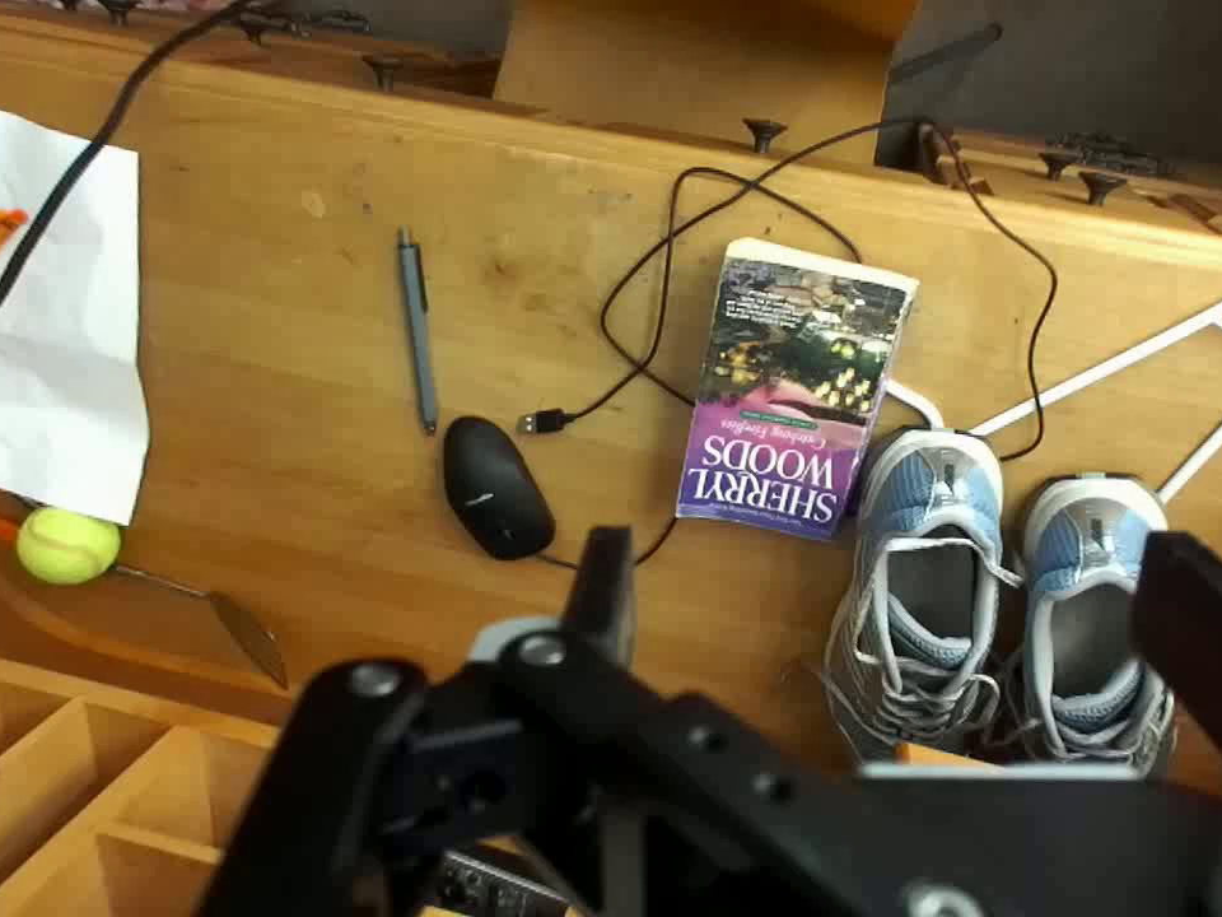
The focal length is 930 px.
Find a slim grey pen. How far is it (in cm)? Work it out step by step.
Pixel: (407, 246)
Opposite edges: (406, 227), (434, 432)
Apparent size = sqrt((434 - 406)^2 + (432 - 227)^2) = 207 px
Real size ≈ 13.7 cm
Distance = focal length * real size / apparent size = 930 * 13.7 / 207 = 61.6 cm
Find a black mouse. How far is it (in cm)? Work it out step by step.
Pixel: (491, 492)
Opposite edges: (455, 421), (527, 556)
Apparent size = sqrt((527 - 455)^2 + (556 - 421)^2) = 153 px
Real size ≈ 10.5 cm
Distance = focal length * real size / apparent size = 930 * 10.5 / 153 = 63.8 cm
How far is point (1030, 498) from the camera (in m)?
0.582
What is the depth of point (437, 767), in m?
0.110
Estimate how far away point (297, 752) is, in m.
0.096
